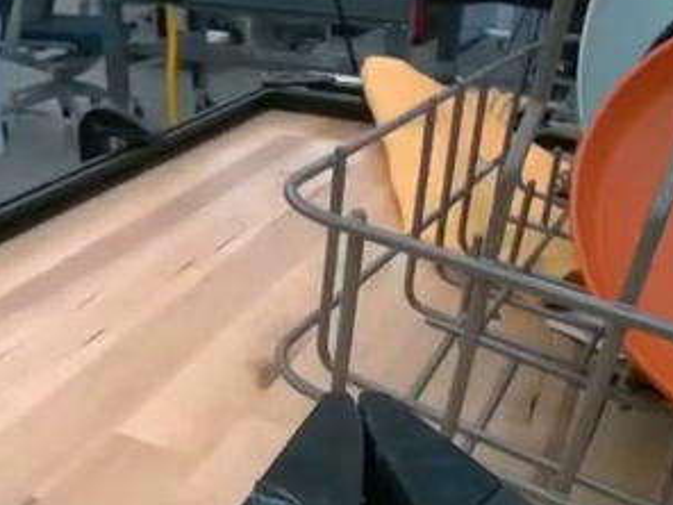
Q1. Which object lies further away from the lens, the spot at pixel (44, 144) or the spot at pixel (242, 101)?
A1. The spot at pixel (44, 144) is farther.

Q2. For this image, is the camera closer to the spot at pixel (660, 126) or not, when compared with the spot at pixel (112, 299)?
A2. Yes.

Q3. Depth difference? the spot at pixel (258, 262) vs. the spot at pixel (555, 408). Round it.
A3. 12 centimetres behind.

